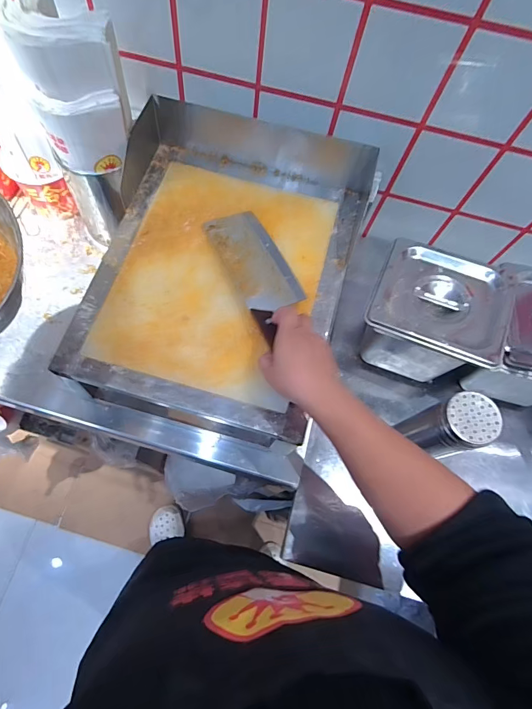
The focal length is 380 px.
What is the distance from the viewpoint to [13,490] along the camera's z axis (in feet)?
3.973

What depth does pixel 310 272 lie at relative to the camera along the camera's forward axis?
55.8cm

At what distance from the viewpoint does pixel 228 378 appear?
1.570ft

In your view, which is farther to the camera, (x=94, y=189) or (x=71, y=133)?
(x=94, y=189)

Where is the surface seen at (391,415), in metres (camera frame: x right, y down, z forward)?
(0.203, 0.103, 0.629)

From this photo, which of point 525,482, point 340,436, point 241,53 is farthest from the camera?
point 525,482

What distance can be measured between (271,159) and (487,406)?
0.475m

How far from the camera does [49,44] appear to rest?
0.417 metres

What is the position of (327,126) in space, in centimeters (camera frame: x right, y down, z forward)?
(8.8, -33.4, 59.5)

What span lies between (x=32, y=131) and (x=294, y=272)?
1.457 ft

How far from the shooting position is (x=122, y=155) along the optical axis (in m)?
0.531

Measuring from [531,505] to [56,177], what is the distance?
3.020 ft

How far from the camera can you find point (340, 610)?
0.832 ft

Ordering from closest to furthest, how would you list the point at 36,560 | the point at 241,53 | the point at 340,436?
the point at 340,436 → the point at 241,53 → the point at 36,560

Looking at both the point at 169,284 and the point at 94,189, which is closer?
the point at 169,284

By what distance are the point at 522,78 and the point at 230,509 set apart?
4.028ft

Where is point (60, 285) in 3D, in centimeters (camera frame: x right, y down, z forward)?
(-36.1, -12.0, 64.3)

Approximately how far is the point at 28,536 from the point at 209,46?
4.387 ft

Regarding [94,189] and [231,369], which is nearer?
[231,369]

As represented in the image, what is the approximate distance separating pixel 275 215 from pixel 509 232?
0.405m

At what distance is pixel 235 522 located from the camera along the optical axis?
122.1 centimetres

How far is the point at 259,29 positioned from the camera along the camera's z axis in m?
0.507

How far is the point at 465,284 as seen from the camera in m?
0.554
